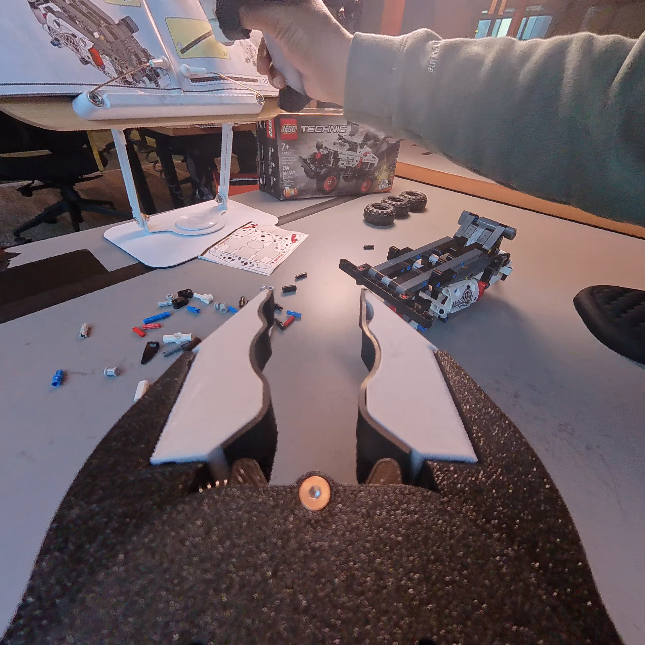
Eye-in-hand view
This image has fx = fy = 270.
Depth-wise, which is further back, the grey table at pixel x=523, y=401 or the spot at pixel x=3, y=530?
the grey table at pixel x=523, y=401
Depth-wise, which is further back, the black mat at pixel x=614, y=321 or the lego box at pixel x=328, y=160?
the lego box
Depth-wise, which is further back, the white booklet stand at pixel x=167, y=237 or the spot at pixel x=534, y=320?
the white booklet stand at pixel x=167, y=237
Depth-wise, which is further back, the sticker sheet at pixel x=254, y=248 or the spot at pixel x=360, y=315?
the sticker sheet at pixel x=254, y=248
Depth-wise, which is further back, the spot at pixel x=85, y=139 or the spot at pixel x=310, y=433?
the spot at pixel x=85, y=139
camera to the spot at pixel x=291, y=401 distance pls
roughly 213 mm
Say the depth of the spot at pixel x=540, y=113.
roughly 219 mm
